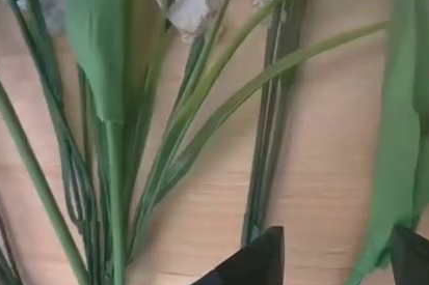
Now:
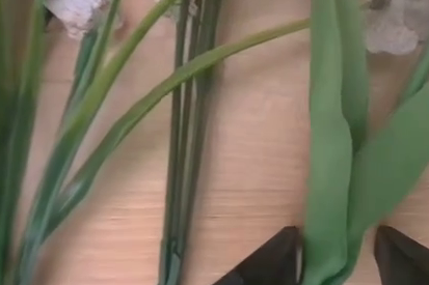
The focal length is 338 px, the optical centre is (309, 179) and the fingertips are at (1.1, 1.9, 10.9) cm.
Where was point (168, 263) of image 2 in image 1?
[249, 233]
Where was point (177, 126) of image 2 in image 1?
[263, 117]
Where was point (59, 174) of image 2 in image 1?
[171, 152]
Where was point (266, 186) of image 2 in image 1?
[338, 170]
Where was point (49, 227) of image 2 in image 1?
[159, 195]
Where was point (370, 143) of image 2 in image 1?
out of view
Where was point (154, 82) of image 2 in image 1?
[247, 79]
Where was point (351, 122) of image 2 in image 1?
[420, 113]
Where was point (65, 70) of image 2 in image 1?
[178, 69]
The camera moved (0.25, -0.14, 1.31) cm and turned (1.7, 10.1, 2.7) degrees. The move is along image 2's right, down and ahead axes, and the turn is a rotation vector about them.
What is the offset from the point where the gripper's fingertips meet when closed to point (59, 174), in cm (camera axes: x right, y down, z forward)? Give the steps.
In image 1: (171, 152)
Lens distortion: small, but the shift is too small to rely on once the turn is undone
Estimated depth ≈ 9.9 cm
Right of the camera = (x - centre x) · depth / focal length = (59 - 309) · 9.9 / 338 = -7.3 cm
Down from the camera = (y - centre y) · depth / focal length = (174 - 179) · 9.9 / 338 = -0.1 cm
From the fingertips = (right, down, depth) - fingertips = (-7.3, -0.1, 9.9) - (1.1, 1.9, 10.9) = (-8.4, -2.0, -1.0) cm
Between the fingers? no
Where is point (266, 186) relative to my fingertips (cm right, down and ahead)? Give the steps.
In image 1: (338, 170)
Lens distortion: small
Without the rotation = (338, 170) rotated by (-1.7, -10.1, -2.7) degrees = (278, 180)
Shift in x = 278 - 266 = 12 px
Pixels from centre = 278 - 309 = -31 px
Depth = (focal length · move right - pixels from centre · move ahead) / shift = (338 · 0.25 - (-31) · 1.31) / 12 = (84.5 - (-40.61)) / 12 = 125.11 / 12 = 10.4 cm
Right of the camera = (x - centre x) · depth / focal length = (266 - 309) · 10.4 / 338 = -1.3 cm
Down from the camera = (y - centre y) · depth / focal length = (186 - 179) · 10.4 / 338 = 0.2 cm
From the fingertips = (right, down, depth) - fingertips = (-1.3, 0.2, 10.4) - (1.1, 1.9, 10.9) = (-2.4, -1.7, -0.5) cm
Between the fingers? maybe
